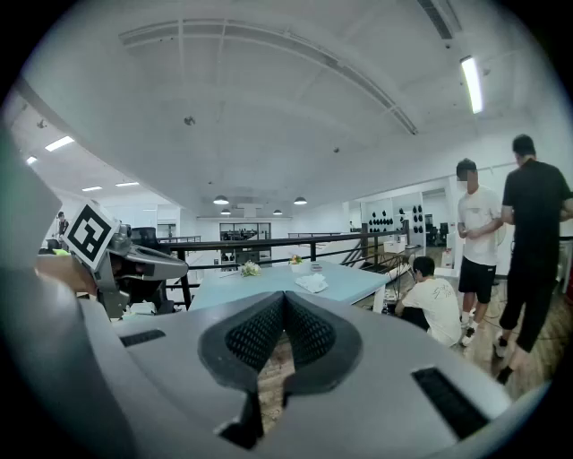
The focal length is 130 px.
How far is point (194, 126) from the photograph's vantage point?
84.13 inches

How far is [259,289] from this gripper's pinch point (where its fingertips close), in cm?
71.9

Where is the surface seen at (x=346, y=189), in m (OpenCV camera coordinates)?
(1.959, -1.225, 4.253)

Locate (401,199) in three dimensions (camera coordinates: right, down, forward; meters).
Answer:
(4.223, -0.988, 4.100)

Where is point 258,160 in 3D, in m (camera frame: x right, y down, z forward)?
(-0.938, -2.082, 4.024)

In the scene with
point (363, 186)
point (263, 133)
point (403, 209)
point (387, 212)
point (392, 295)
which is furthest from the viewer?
point (387, 212)

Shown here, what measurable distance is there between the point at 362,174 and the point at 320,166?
1552 millimetres

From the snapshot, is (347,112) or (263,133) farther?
(263,133)

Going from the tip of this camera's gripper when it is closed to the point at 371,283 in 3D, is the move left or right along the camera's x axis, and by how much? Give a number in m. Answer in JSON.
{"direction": "right", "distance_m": 0.516}

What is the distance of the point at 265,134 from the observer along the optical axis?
289.7cm

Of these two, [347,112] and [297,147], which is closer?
[347,112]

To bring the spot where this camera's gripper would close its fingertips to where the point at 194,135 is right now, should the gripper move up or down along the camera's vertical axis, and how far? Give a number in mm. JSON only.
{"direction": "up", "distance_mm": 2118}

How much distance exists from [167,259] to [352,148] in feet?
14.959

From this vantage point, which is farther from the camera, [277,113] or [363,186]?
[363,186]

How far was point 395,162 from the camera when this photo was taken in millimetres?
2751

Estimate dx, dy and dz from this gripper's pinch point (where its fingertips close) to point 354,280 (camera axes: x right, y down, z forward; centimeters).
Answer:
(45.3, 30.5, 70.1)

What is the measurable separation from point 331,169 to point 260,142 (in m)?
2.714

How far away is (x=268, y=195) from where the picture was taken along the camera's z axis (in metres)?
6.262

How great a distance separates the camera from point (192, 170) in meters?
3.652

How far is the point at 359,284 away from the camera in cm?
73.0

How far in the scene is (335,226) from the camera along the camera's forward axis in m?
5.209

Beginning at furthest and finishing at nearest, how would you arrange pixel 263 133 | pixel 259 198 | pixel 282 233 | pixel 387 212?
pixel 282 233, pixel 259 198, pixel 387 212, pixel 263 133

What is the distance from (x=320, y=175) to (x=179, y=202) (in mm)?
5270

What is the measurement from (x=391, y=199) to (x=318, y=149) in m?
3.473

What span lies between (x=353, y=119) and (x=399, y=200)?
3.572m

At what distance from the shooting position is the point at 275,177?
16.881 ft

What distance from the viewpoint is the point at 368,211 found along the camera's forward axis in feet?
17.645
